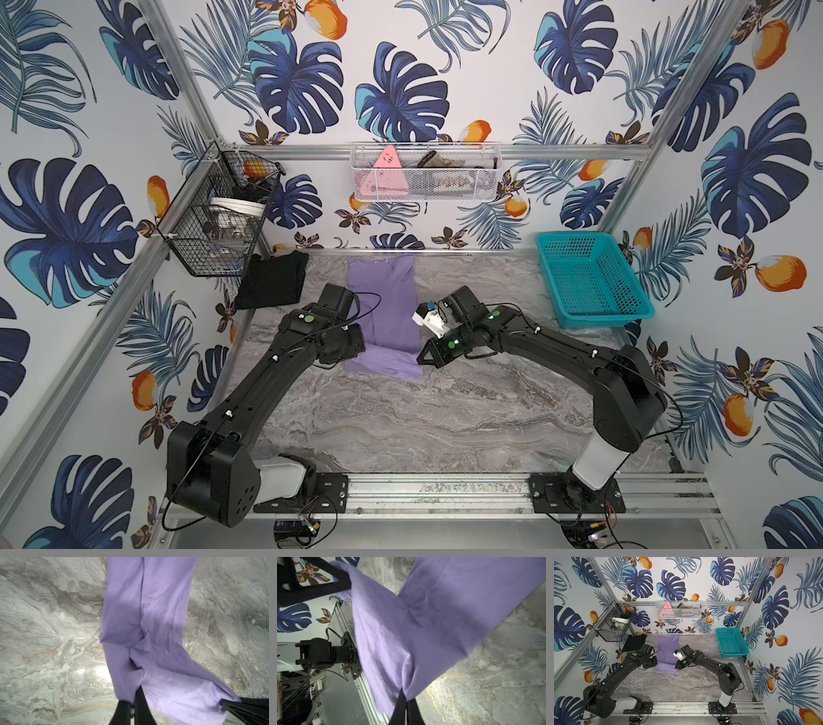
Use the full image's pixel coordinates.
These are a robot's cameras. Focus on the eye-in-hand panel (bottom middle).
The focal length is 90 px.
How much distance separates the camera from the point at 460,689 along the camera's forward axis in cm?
17.9

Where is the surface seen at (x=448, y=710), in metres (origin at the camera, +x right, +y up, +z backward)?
(0.083, -0.133, -0.188)

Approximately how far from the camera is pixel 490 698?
0.15 meters

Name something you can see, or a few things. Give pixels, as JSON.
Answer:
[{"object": "hem", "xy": [371, 653]}]

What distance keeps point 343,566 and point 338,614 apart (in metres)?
0.45

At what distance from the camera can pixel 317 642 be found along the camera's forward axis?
309mm

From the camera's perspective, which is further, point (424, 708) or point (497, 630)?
point (424, 708)

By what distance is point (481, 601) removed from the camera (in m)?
0.16

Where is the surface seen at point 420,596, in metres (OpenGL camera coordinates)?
(0.031, 0.092, -0.219)

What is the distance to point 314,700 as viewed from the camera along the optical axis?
60.3cm

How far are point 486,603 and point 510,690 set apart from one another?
0.427 ft

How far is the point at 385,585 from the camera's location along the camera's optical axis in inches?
11.90

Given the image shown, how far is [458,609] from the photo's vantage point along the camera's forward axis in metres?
0.18

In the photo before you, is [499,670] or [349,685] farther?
[349,685]

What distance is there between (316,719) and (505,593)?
973 millimetres

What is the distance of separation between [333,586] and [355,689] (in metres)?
0.37

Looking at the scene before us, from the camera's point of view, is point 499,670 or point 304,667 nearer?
point 499,670

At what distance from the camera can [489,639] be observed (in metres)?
0.16
